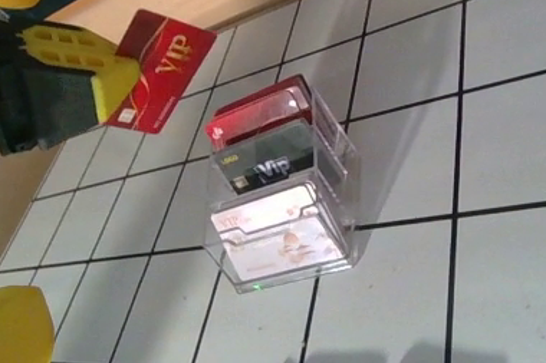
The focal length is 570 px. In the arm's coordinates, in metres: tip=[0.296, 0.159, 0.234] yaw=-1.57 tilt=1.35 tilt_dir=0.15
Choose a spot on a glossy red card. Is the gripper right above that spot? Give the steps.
Glossy red card: pixel (161, 71)
Going straight down, the gripper lands: below the image
Error right in the image ≈ -0.152 m
Error up in the image ≈ 0.226 m
Image right, in the arm's axes = (cos(yaw), sin(yaw)) = (cos(-1.57), sin(-1.57)) = (0.001, -1.000)
Image up, in the arm's axes = (-sin(yaw), cos(yaw)) = (1.000, 0.001)
Move = error right * image right + error up * image up = -0.152 * (0.001, -1.000) + 0.226 * (1.000, 0.001) = (0.226, 0.152) m
Target = tip + move = (0.296, 0.159) + (0.226, 0.152) = (0.522, 0.311) m
Distance to move = sqrt(0.226^2 + 0.152^2) = 0.272 m
Lined up (within 0.02 m)? 0.272 >= 0.02, so no
